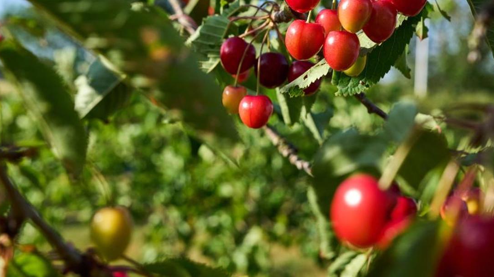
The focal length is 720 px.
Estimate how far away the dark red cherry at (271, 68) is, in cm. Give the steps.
Edge pixels: (273, 51), (273, 88)
Physical span ≈ 2.1 cm
Span in pixels = 88 - 51 = 37 px
Depth = focal length × physical span / span in pixels = 720 × 2.1 / 37 = 40.9 cm
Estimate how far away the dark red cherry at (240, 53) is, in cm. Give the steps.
Edge pixels: (236, 36), (236, 75)
Physical span ≈ 2.2 cm
Span in pixels = 75 - 36 = 39 px
Depth = focal length × physical span / span in pixels = 720 × 2.2 / 39 = 40.6 cm
